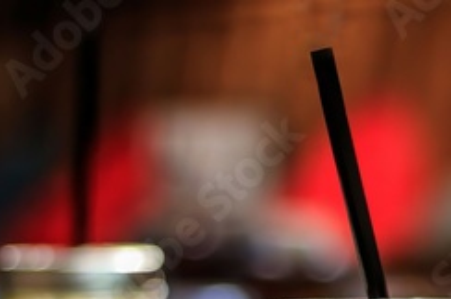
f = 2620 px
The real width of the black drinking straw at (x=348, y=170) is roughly 0.006 m.
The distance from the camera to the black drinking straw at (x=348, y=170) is 0.779 m.
